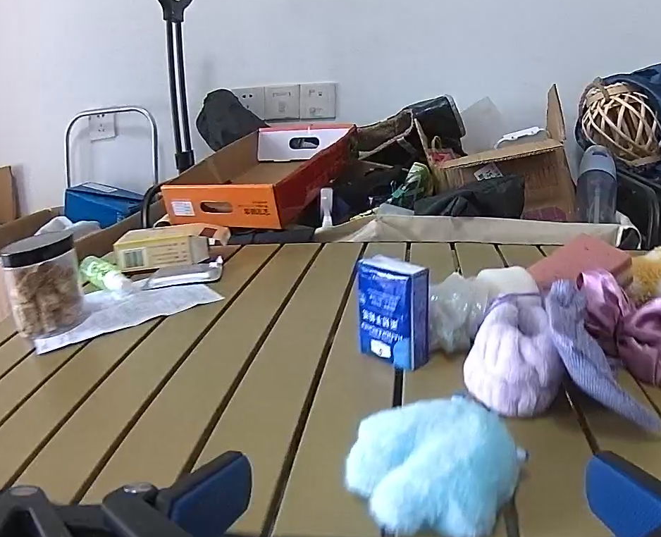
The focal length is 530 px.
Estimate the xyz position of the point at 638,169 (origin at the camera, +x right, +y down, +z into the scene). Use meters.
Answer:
(0.657, -0.234, 0.991)

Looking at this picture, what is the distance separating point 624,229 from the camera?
2.343 ft

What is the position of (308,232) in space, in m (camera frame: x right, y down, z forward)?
(-0.034, -0.055, 0.798)

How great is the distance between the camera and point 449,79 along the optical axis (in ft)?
3.87

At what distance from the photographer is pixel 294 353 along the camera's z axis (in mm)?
426

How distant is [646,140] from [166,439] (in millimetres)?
1105

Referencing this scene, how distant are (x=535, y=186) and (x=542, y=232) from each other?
0.485 ft

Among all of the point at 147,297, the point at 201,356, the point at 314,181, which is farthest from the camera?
the point at 314,181

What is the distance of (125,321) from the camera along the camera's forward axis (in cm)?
51.7

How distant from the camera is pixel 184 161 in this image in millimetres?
1064

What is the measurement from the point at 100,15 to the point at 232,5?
392 millimetres

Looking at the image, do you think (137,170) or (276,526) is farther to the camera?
(137,170)

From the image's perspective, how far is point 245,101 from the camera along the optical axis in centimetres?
126.8

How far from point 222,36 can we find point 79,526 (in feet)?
4.34

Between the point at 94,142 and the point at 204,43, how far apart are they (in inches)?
16.20

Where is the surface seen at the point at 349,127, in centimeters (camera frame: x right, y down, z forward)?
(3.2, -27.5, 100.8)

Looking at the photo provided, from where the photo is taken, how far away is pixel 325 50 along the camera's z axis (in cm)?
120.4

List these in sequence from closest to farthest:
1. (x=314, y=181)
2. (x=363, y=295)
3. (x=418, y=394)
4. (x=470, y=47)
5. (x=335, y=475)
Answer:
(x=335, y=475), (x=418, y=394), (x=363, y=295), (x=314, y=181), (x=470, y=47)

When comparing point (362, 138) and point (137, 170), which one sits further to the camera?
point (137, 170)

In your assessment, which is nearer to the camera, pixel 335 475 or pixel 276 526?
pixel 276 526

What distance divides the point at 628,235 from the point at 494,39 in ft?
2.15

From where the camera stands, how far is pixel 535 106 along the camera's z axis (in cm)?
116.2

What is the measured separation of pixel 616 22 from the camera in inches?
41.70
